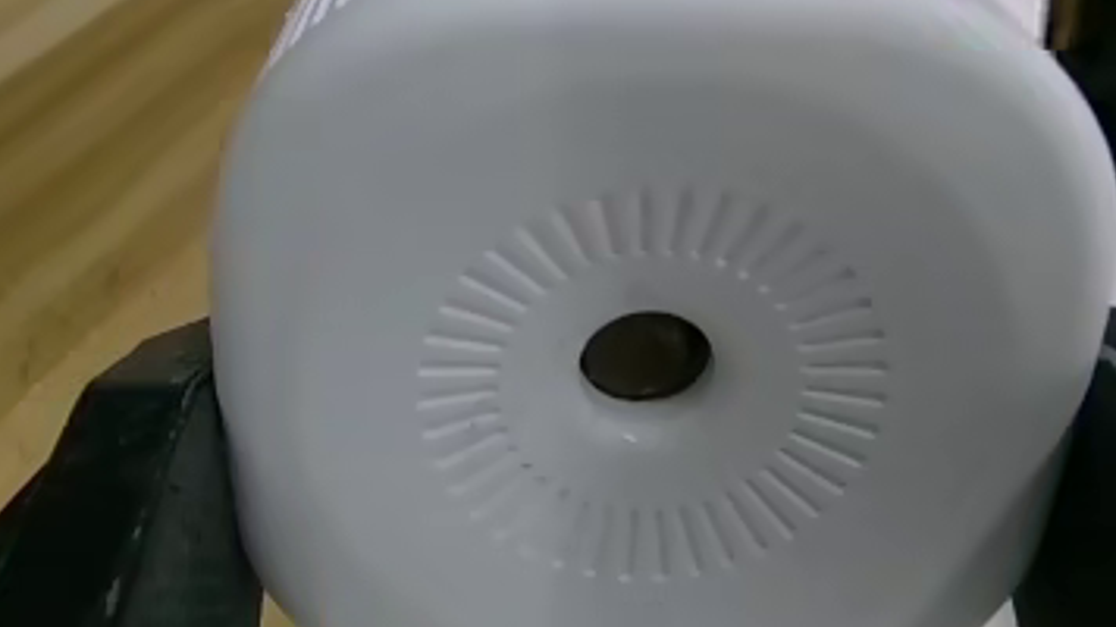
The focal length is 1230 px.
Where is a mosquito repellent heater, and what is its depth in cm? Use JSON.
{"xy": [669, 239], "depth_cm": 7.5}
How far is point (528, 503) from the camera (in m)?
0.082
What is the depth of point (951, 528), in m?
0.082
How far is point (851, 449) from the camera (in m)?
0.081
